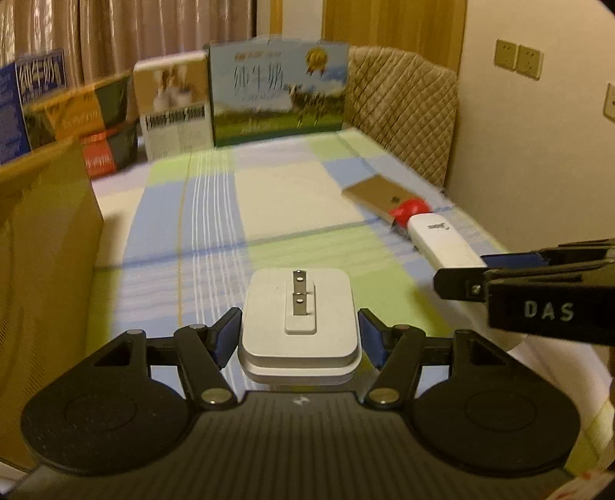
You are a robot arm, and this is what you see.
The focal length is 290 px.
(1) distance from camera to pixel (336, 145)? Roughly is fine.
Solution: 0.53 m
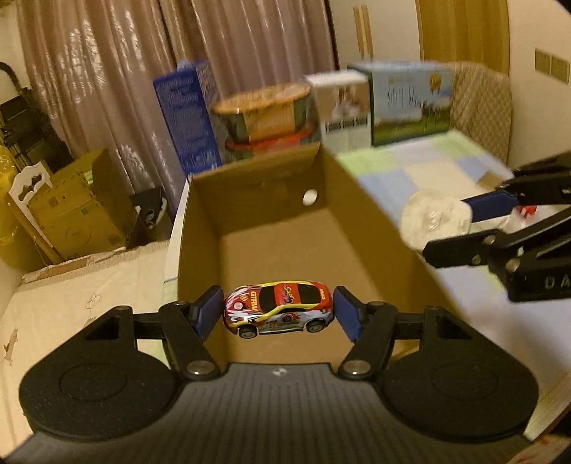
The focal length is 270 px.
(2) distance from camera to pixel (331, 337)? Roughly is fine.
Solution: 0.29 m
